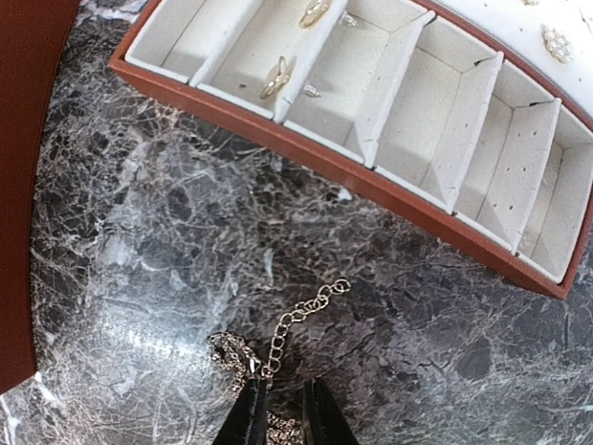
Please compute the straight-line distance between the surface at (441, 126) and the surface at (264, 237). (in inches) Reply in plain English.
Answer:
The 3D distance between the surface at (441, 126) and the surface at (264, 237) comes to 2.7 in.
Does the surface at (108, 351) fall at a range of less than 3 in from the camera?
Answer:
no
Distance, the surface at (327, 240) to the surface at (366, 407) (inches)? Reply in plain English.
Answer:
A straight line from the surface at (327, 240) to the surface at (366, 407) would be 2.4 in long.
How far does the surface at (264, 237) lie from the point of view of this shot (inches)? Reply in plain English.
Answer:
In camera coordinates, the surface at (264, 237) has a depth of 3.9 in.
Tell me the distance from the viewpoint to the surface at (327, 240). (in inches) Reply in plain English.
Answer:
From the look of it, the surface at (327, 240) is 4.0 in from the camera.
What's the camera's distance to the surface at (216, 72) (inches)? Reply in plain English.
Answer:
The surface at (216, 72) has a depth from the camera of 3.7 in.
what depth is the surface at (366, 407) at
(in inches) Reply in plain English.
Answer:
The surface at (366, 407) is at a depth of 4.0 in.
